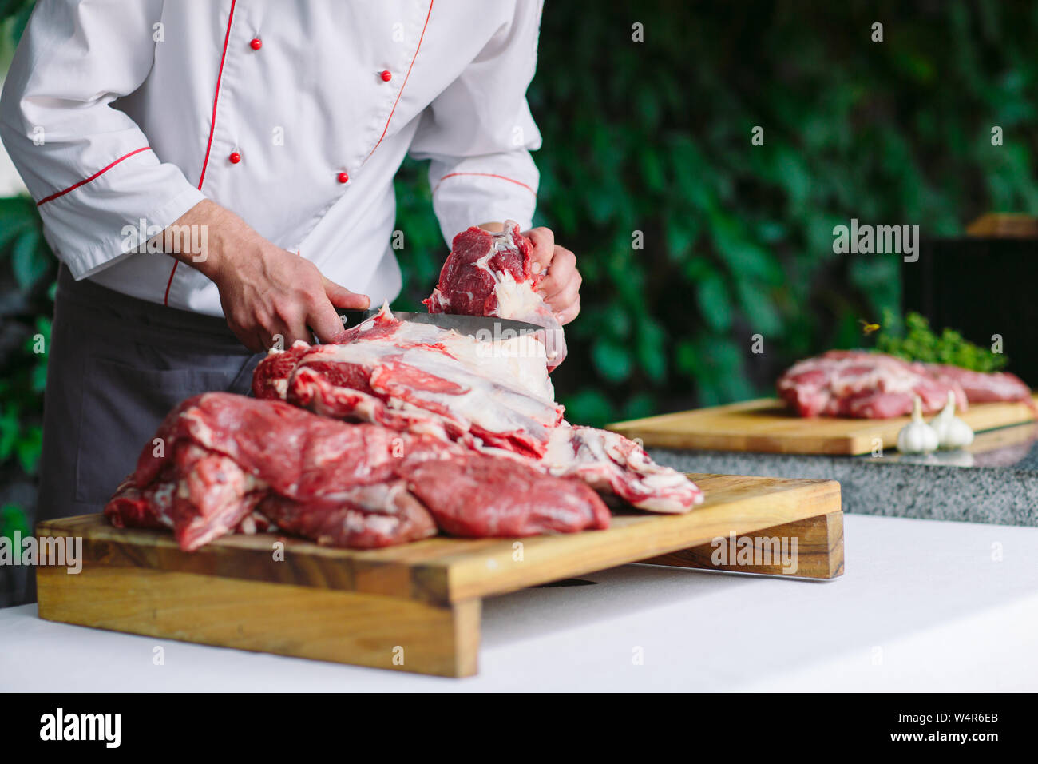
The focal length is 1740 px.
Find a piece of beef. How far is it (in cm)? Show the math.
Position in the image: (329, 480)
Edge pixels: (138, 467), (603, 505)
Apparent size = √((603 - 138)² + (505 - 467)²) = 467 px
Real size ≈ 35.1 cm
Depth = focal length · real size / apparent size = 1740 · 35.1 / 467 = 130.8 cm
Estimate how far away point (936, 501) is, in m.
1.838
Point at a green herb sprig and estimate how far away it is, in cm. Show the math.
Position in the image: (938, 346)
Edge pixels: (881, 334), (1008, 362)
Apparent size = √((1008 - 881)² + (362 - 334)²) = 130 px
Real size ≈ 18.6 cm
Depth = focal length · real size / apparent size = 1740 · 18.6 / 130 = 249.0 cm
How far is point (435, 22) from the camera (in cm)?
175.7
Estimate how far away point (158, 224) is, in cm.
155.3
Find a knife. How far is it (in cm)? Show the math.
Position in the image: (452, 322)
Edge pixels: (339, 314), (543, 328)
Apparent size = √((543 - 339)² + (328 - 314)²) = 204 px
Real size ≈ 18.3 cm
Depth = focal length · real size / apparent size = 1740 · 18.3 / 204 = 156.1 cm
